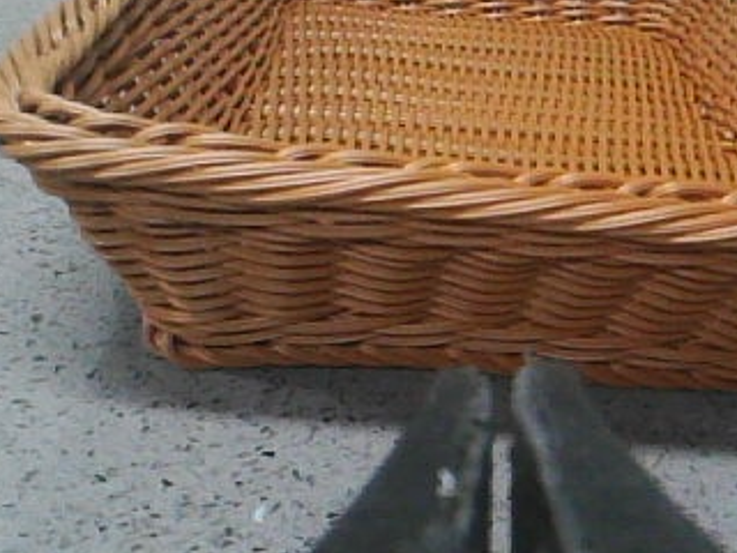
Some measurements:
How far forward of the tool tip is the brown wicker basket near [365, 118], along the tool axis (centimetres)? Approx. 27.3 cm
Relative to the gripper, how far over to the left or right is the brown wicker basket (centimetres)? Left by 4.2 cm
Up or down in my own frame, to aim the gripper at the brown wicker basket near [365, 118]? Down
